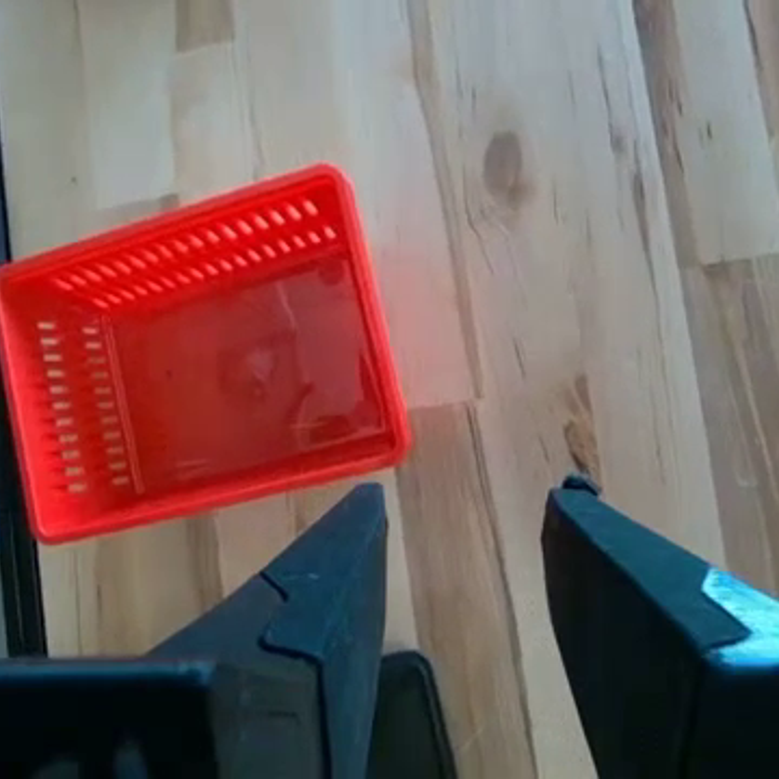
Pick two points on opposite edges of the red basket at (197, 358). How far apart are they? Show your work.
True span ≈ 11.5 cm
Opposite edges: (158, 215), (229, 506)
Span in the image = √((229 − 158)² + (506 − 215)²) = 300 px
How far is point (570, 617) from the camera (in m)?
0.092
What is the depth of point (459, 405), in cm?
31.0
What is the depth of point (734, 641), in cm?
6.1
